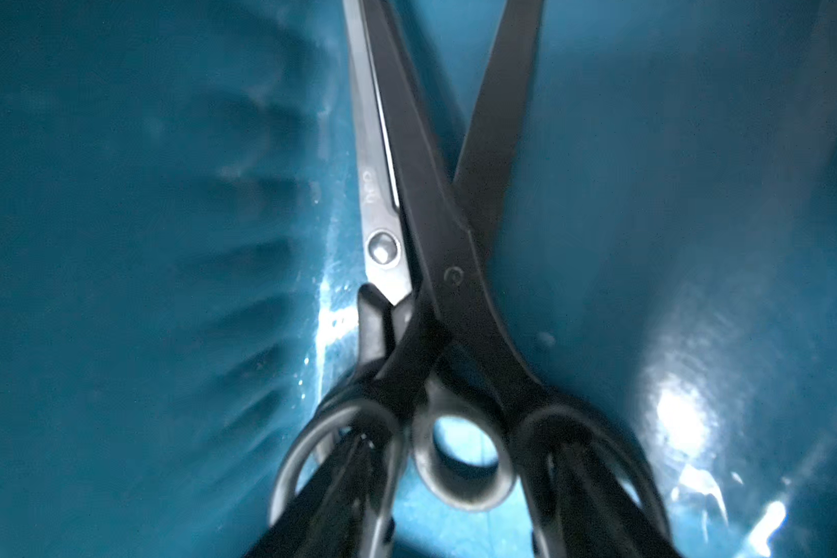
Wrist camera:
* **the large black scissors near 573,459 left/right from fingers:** Right by 0.029 m.
